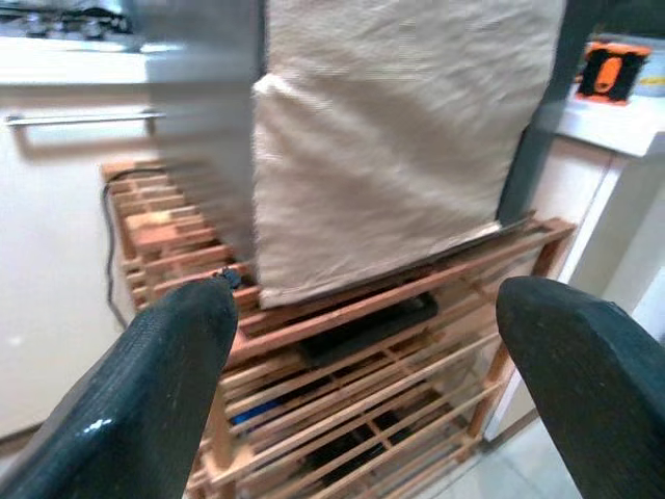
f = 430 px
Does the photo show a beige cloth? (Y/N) Y
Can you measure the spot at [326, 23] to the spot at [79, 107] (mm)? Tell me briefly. Around 551 mm, point to point.
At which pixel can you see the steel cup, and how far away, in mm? I can't answer that: there isn't a steel cup in the photo.
